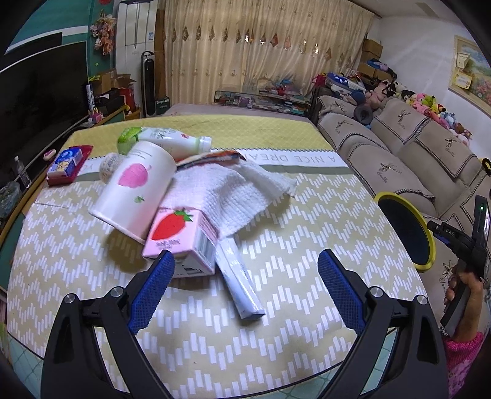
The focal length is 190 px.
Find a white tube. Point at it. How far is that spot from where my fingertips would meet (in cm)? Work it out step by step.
Where the fingertips would meet: at (243, 251), depth ~ 13.1 cm
White tube: at (239, 282), depth ~ 13.6 cm
Ahead = object depth - fingertip depth = 13.6 - 13.1 = 0.5 cm
Right of the fingertips ~ -0.3 cm
Down from the fingertips ~ 2.7 cm
Straight-line distance = sqrt(ahead**2 + right**2 + down**2) = sqrt(0.5**2 + (-0.3)**2 + 2.7**2) = 2.8 cm
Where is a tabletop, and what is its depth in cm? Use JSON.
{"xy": [307, 221], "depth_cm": 23.0}
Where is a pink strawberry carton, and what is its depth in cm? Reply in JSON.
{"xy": [181, 242], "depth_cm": 12.8}
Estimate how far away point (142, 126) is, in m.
0.33
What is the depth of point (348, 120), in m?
1.51
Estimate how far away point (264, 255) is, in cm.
19.0
